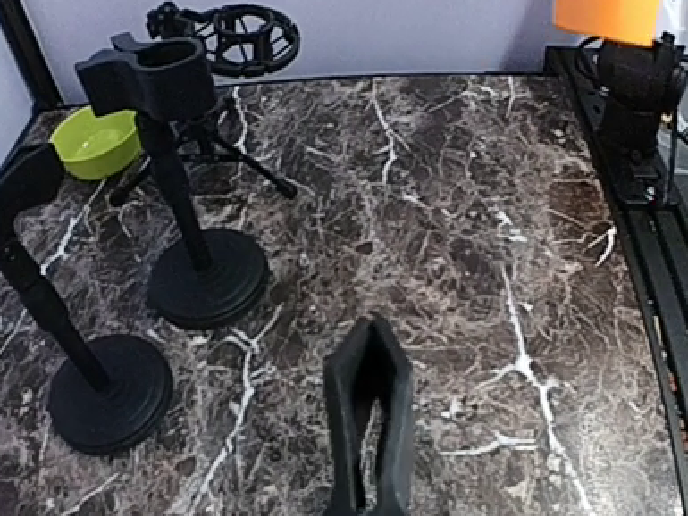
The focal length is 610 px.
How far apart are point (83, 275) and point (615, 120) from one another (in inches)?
22.11

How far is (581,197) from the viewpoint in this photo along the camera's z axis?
0.579m

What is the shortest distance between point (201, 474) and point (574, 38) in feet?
2.347

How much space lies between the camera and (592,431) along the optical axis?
0.418 m

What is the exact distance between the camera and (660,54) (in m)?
0.498

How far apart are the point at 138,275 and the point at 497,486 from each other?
371 millimetres

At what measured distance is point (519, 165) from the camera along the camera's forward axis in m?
0.615

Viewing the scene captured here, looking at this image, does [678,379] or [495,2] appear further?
[495,2]

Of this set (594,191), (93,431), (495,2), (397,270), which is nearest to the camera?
(93,431)

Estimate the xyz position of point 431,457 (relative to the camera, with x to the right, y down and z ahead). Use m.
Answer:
(0.063, 0.141, 0.417)

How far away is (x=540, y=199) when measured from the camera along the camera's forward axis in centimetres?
58.2

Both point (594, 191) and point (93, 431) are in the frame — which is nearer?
point (93, 431)

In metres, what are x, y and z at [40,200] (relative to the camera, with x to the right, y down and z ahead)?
(-0.180, -0.037, 0.335)

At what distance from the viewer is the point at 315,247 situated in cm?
56.1

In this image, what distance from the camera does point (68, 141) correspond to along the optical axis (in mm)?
662

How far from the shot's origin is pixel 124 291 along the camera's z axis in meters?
0.548

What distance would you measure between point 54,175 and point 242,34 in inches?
8.20

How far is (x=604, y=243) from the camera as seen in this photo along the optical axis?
0.537 metres

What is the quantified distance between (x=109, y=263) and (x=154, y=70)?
28.1cm

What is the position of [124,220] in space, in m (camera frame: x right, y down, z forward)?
(-0.228, -0.042, 0.613)

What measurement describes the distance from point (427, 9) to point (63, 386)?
0.621m

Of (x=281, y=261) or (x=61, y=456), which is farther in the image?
(x=281, y=261)

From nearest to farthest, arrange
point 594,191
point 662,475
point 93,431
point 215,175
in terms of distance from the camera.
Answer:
point 662,475
point 93,431
point 594,191
point 215,175
